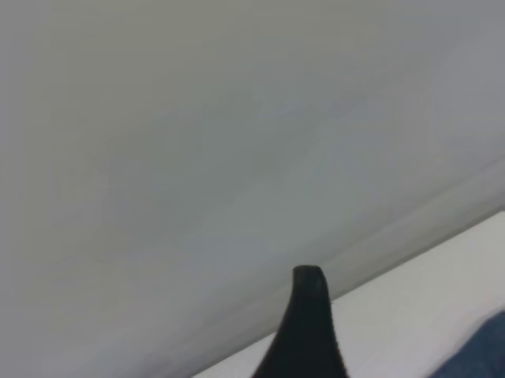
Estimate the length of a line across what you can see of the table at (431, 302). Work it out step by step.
Actual span: about 16.4 cm
Edge pixels: (409, 261), (456, 349)
Span in pixels = sqrt((456 - 409)^2 + (349 - 261)^2) = 100 px
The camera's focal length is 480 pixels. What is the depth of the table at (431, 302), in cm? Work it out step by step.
Distance = focal length * actual span / span in pixels = 480 * 16.4 / 100 = 78.7 cm
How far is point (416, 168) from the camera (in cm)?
79.0
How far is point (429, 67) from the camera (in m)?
0.67
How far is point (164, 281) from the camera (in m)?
0.72
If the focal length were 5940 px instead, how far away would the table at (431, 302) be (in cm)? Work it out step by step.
Distance = focal length * actual span / span in pixels = 5940 * 16.4 / 100 = 974.2 cm
